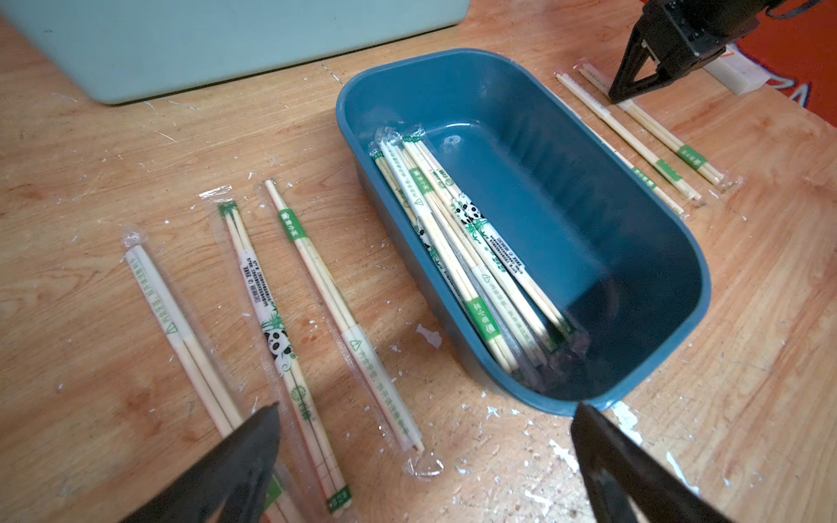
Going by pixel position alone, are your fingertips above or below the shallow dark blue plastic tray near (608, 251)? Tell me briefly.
In the picture, the fingertips are below the shallow dark blue plastic tray near (608, 251).
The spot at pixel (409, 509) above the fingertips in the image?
no
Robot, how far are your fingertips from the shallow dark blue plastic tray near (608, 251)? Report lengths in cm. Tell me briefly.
approx 20.5 centimetres
